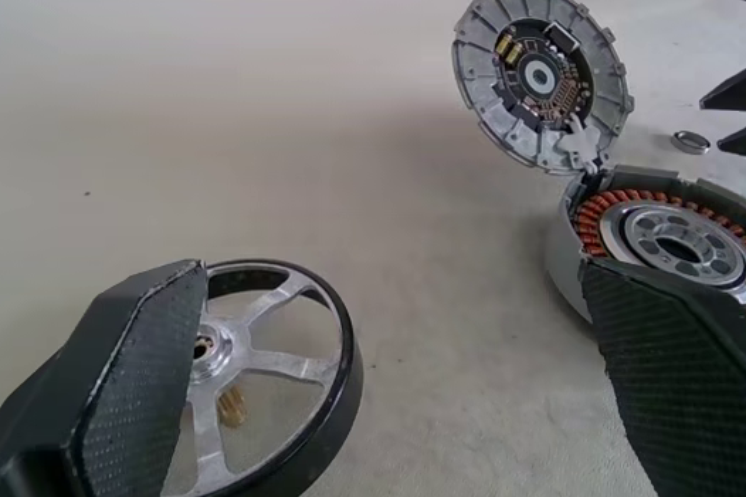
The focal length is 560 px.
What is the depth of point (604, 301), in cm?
9.4
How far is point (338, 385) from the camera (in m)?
0.124
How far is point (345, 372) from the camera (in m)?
0.127
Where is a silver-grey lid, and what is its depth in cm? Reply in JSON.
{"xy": [539, 71], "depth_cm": 22.8}
